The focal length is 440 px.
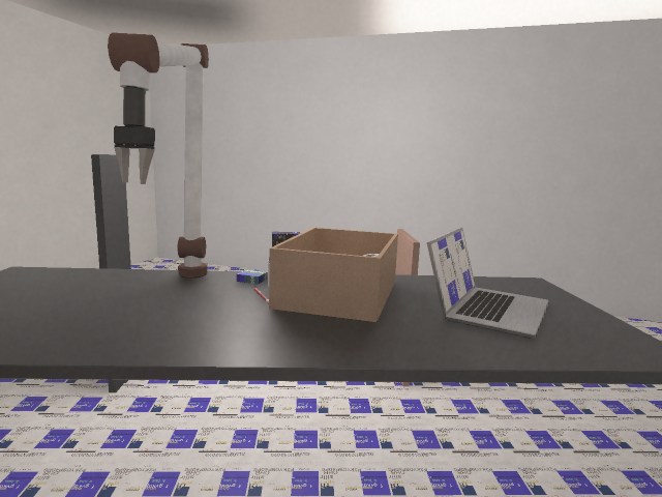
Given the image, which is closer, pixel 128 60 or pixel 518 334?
pixel 128 60

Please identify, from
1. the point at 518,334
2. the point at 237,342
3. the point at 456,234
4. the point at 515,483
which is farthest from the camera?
the point at 515,483

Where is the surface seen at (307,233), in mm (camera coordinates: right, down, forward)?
(-78, -50, 1469)

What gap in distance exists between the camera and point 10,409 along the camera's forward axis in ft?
7.45

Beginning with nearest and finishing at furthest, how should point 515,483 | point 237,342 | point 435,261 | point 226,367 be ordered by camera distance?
point 226,367 → point 237,342 → point 435,261 → point 515,483

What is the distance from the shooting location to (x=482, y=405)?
8.074 ft

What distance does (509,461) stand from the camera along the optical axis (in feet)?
6.58

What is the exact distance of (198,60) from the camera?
56.38 inches

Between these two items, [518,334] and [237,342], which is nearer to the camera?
[237,342]

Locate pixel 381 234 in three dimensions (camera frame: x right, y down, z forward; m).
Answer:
(0.170, -0.047, 1.494)

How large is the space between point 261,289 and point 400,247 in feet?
5.08

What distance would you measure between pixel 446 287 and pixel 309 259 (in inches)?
15.18

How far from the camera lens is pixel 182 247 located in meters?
1.47

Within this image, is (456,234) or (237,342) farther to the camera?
(456,234)

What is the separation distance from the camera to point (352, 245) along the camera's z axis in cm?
152.8

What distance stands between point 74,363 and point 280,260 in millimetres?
523

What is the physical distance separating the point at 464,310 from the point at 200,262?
88.1 centimetres

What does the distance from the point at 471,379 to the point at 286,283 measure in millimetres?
529

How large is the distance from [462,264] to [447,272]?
160mm

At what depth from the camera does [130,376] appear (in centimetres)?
87.0

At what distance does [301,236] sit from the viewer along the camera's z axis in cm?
140.8

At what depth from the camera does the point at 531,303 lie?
1300 mm

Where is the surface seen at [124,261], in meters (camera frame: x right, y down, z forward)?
(-1.181, 0.074, 2.522)
